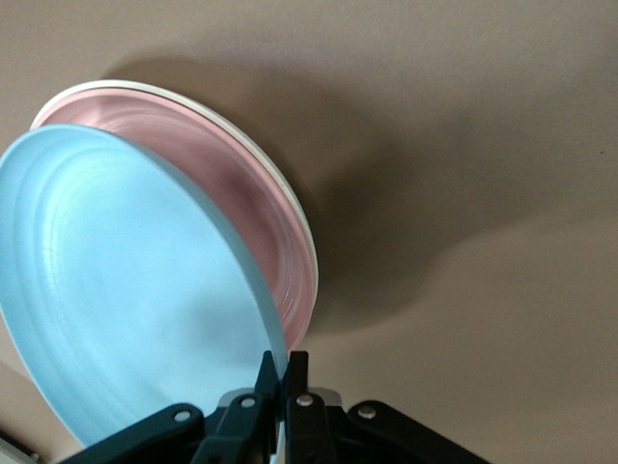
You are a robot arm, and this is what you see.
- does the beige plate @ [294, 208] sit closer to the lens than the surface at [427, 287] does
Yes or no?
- yes
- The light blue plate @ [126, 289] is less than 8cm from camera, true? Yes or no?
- no
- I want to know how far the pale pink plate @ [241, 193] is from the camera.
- 20.2cm
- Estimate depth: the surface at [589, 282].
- 19.2cm
